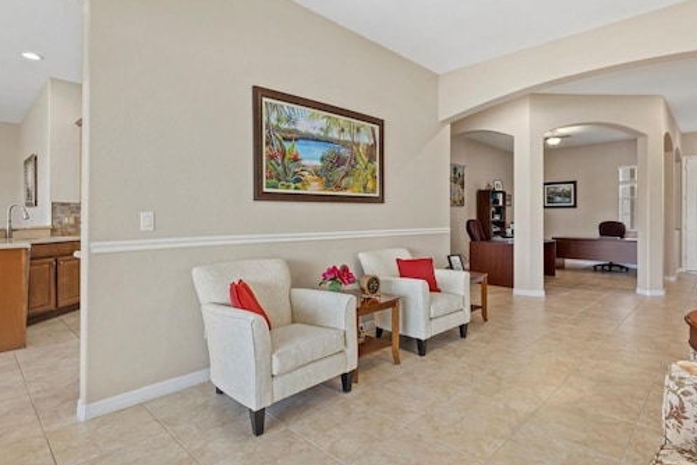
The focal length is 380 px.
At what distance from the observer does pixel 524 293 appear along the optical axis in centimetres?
544

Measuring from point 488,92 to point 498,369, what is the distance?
299 centimetres

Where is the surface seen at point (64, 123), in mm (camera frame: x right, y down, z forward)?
(-3632, -1408, 5000)

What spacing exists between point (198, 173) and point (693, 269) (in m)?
9.04

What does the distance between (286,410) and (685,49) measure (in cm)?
416

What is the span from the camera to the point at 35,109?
5744 millimetres

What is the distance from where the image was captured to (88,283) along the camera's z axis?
2278 mm

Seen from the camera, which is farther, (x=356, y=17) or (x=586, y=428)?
(x=356, y=17)

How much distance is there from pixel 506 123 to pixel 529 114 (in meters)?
0.35

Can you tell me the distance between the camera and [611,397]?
7.93 feet

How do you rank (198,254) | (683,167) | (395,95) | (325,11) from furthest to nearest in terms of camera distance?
(683,167), (395,95), (325,11), (198,254)

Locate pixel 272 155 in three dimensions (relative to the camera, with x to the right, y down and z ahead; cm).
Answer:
(-61, -62, 309)

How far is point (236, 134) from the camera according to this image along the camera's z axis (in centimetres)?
288

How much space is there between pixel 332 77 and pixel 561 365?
3.11 metres

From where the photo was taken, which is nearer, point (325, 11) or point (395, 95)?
point (325, 11)

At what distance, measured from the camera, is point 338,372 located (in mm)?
2447

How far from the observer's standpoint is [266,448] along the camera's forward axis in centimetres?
196

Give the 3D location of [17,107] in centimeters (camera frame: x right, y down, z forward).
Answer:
(-514, -195, 608)

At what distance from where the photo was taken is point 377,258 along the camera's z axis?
3740 millimetres

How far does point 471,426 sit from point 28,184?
703 cm

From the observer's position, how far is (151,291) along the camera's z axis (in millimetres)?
2510

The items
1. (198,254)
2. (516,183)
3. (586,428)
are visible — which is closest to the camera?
(586,428)
